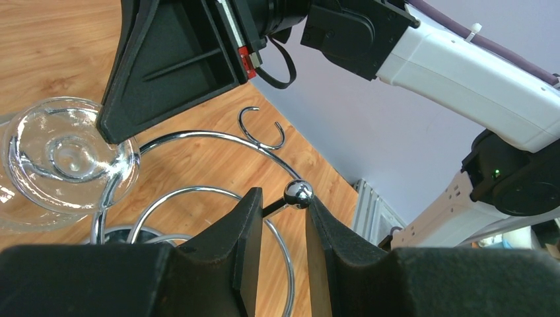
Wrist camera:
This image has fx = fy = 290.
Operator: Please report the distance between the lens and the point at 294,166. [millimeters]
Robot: 640 mm
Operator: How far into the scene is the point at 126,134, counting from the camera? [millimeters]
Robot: 146 mm
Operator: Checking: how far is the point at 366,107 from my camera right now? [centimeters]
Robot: 70.6 cm
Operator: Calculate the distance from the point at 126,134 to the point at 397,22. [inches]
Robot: 7.8 in
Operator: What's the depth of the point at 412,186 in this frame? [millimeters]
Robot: 783 mm
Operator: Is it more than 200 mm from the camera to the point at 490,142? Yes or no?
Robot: yes
